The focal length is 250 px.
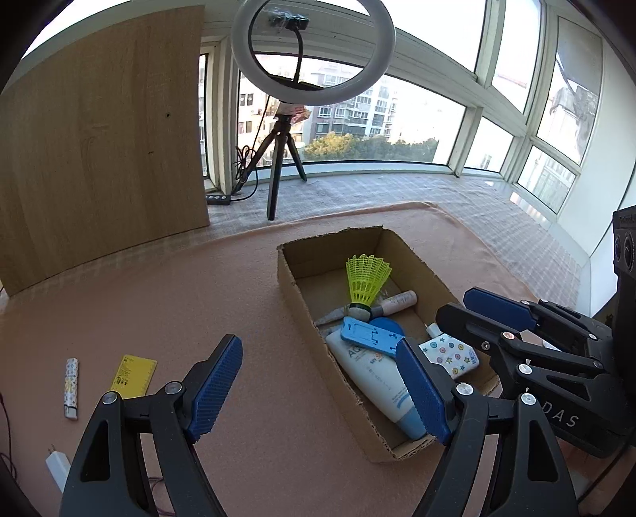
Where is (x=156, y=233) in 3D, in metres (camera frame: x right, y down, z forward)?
(-0.285, -0.065, 0.356)

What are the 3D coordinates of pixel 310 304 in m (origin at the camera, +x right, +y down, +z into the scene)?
(-0.012, 0.043, 0.305)

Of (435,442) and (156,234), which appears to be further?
(156,234)

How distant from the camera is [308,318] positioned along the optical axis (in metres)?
0.223

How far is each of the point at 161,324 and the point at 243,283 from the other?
0.126 m

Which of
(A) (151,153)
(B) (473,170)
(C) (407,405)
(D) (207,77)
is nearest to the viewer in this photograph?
(C) (407,405)

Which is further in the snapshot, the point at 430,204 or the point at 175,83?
the point at 430,204

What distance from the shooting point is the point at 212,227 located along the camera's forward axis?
1.317ft

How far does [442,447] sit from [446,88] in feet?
2.863

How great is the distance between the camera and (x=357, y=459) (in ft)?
0.598

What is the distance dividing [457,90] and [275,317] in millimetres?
852

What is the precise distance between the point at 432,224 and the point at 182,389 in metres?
0.554

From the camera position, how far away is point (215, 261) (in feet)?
1.124

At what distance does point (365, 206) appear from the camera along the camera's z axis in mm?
520

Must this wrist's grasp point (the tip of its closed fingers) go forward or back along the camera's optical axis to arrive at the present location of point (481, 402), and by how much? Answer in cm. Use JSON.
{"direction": "back", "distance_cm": 7.1}

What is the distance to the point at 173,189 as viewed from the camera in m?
0.335

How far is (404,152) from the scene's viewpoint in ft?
2.414

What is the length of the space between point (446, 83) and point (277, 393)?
2.820 feet

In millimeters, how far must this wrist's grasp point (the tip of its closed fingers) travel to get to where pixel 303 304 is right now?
100

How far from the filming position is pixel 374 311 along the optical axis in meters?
0.286

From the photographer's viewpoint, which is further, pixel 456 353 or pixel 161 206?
pixel 161 206

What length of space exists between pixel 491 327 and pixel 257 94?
0.547m

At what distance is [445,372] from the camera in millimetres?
83

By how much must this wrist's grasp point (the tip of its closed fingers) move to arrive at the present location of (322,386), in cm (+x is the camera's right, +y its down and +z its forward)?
(0.3, 8.6, 10.6)

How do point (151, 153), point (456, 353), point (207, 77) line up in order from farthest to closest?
point (207, 77) → point (151, 153) → point (456, 353)

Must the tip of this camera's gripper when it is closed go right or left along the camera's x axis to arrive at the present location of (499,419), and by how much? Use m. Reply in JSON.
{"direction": "right", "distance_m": 0.060}

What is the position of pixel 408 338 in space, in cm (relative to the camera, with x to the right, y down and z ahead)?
(4.3, 3.3, 10.9)
